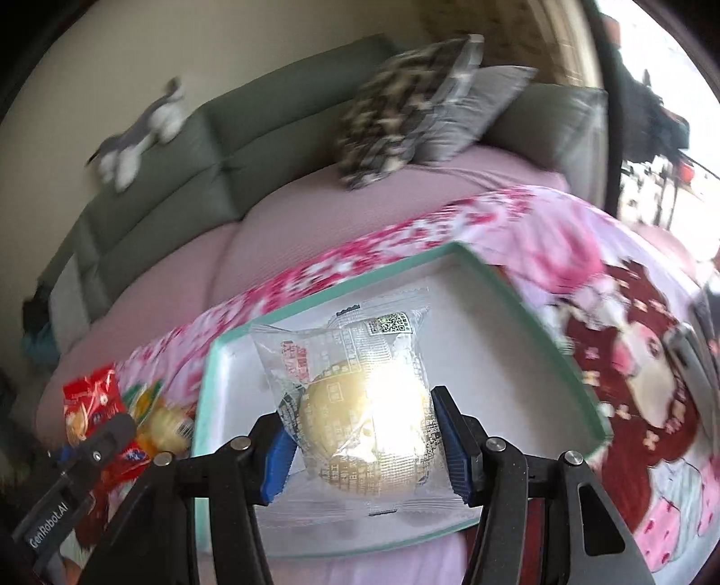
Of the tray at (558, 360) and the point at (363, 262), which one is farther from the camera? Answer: The point at (363, 262).
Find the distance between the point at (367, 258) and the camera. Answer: 14 inches.
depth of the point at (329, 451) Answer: 3 inches.
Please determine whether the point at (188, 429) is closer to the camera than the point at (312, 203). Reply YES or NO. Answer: YES.
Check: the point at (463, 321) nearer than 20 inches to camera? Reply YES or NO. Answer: YES.
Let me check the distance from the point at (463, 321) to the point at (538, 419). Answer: 4 inches.
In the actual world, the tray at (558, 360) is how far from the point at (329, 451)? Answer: 6 inches.
